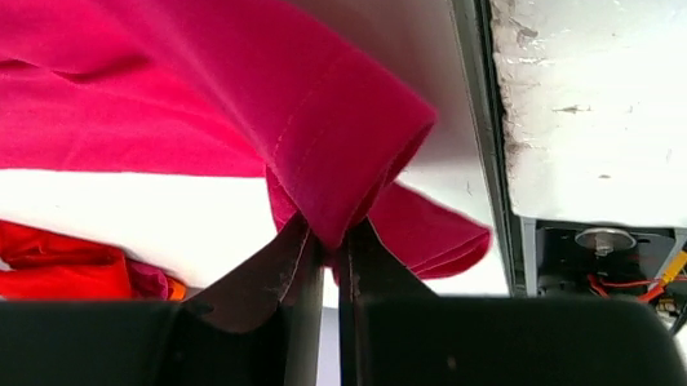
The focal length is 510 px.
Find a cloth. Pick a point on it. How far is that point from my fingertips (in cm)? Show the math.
Where the fingertips would meet: at (335, 211), depth ~ 14.9 cm
Cloth: at (58, 267), depth ~ 58.2 cm
Ahead = object depth - fingertip depth = 58.2 - 14.9 = 43.3 cm
Right of the fingertips ~ -33.8 cm
Down from the fingertips ~ 11.5 cm
Distance = sqrt(ahead**2 + right**2 + down**2) = sqrt(43.3**2 + (-33.8)**2 + 11.5**2) = 56.1 cm
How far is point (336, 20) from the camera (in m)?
0.17
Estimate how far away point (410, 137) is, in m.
0.14
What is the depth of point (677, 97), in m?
0.17
